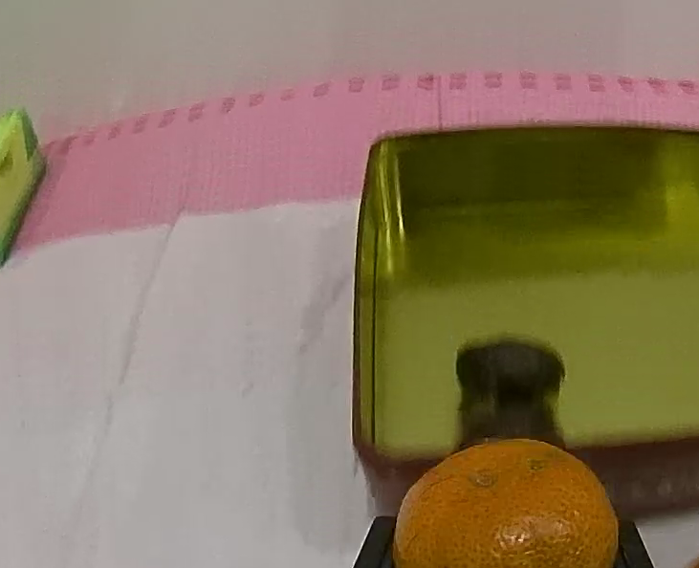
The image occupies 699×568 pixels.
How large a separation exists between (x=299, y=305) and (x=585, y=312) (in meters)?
0.126

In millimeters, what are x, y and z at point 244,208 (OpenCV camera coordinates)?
(-61, -43, 333)

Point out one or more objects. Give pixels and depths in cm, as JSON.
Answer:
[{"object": "dark fruit", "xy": [509, 374], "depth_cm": 18.2}, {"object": "orange mandarin", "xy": [504, 541], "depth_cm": 8.4}]

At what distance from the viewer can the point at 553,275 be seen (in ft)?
0.833

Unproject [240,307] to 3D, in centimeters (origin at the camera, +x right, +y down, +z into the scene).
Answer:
(-5.1, 1.0, 27.1)

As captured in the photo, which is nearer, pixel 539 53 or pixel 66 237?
pixel 66 237

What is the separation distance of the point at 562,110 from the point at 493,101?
1.87 inches

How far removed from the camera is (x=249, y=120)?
0.417m

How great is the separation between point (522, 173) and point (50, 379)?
0.253m

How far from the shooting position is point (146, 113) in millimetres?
466

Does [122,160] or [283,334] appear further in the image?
[122,160]

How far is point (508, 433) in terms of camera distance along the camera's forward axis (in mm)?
161

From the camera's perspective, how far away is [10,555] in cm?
19.4

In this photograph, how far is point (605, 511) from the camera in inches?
3.54

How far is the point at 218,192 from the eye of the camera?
1.155ft

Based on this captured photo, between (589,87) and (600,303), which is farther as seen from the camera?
(589,87)

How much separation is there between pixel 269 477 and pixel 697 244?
22.8 cm

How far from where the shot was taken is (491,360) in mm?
186
